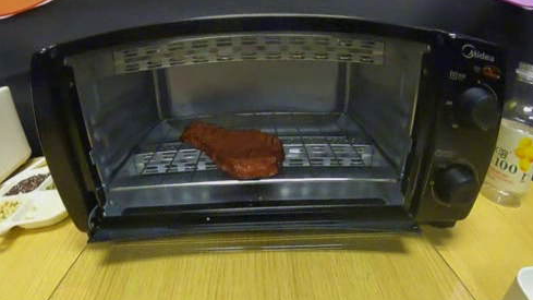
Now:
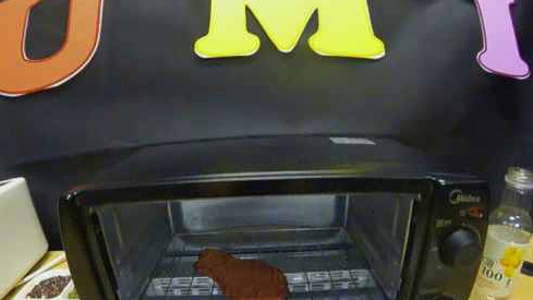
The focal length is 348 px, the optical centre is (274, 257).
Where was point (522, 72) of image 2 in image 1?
[529, 3]
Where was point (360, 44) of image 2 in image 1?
out of view
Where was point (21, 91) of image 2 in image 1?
[8, 12]
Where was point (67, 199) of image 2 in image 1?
[41, 53]
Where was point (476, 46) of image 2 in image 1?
out of view
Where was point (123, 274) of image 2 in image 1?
[98, 137]
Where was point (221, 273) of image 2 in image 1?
[209, 140]
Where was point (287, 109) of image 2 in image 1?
[284, 12]
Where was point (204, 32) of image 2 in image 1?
out of view
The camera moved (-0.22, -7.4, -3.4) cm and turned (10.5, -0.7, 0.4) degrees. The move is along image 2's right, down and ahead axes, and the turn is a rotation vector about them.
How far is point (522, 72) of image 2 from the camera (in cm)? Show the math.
Same point in image 1: (529, 3)
Lens distortion: too large to triangulate
Estimated depth: about 47.5 cm
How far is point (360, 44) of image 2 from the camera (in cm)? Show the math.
Same point in image 1: out of view, so can't triangulate
Estimated depth: about 47.0 cm
